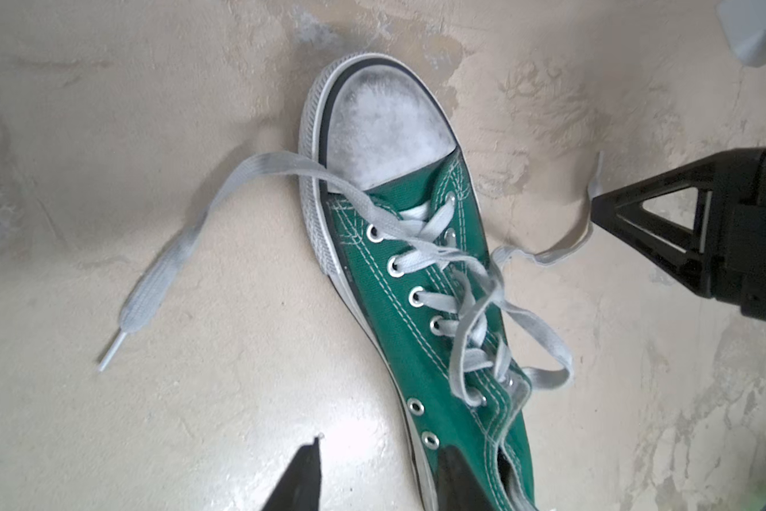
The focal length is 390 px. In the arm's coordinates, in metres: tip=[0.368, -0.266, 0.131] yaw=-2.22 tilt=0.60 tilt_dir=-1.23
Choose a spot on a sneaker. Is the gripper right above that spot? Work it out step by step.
Sneaker: pixel (410, 266)
Spot straight below the gripper: (298, 358)
Gap right in the picture: about 0.043 m
Gap up in the picture: about 0.045 m
Picture right, in the arm's axes = (cos(yaw), sin(yaw)) = (cos(-2.22), sin(-2.22)) = (-0.605, -0.797)
Picture up, in the arm's axes = (-sin(yaw), cos(yaw)) = (0.797, -0.605)
Move = gap right * picture right + gap up * picture up = 0.043 * (-0.605, -0.797) + 0.045 * (0.797, -0.605) = (0.010, -0.061) m
Goal = tip + move = (0.368, -0.266) + (0.010, -0.061) = (0.378, -0.327) m
Length of the move = sqrt(0.010^2 + (-0.061)^2) = 0.062 m
Lined up (within 0.02 m)? 0.062 >= 0.02, so no
